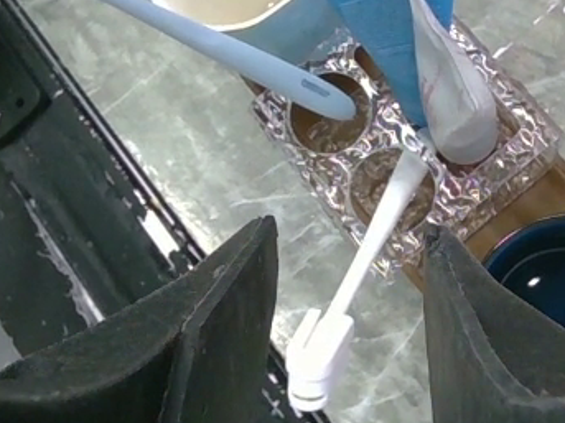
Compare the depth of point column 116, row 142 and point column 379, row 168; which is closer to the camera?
point column 379, row 168
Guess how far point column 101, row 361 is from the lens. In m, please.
0.080 m
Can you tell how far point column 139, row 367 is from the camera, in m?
0.076 m
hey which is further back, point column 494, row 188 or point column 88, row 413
point column 494, row 188
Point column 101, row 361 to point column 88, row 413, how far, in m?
0.023 m
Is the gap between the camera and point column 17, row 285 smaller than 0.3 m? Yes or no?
no
